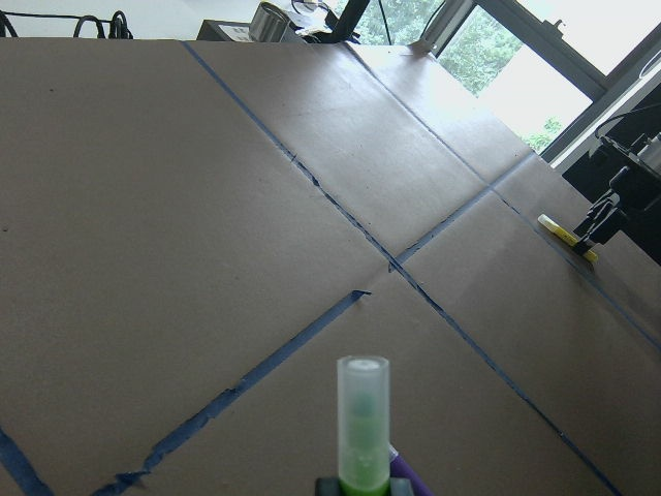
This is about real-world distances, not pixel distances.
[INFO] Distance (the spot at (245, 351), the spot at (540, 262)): 57 cm.
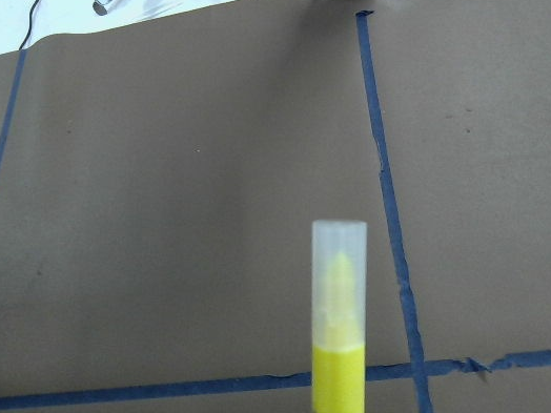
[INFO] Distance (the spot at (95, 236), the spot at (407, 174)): 29 cm.
